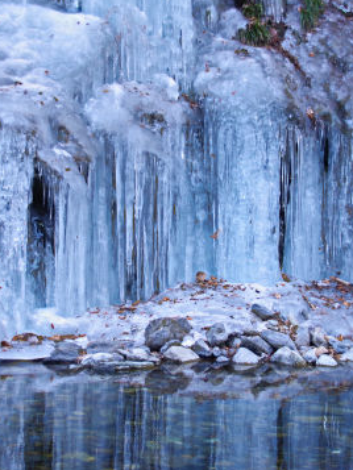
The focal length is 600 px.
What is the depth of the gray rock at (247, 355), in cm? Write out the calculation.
Opposite edges: (231, 359), (260, 359)
Real span: about 37.4 cm
Span in the image = 260 - 231 = 29 px
Depth = focal length * real span / span in the image = 600 * 37.4 / 29 = 773.8 cm
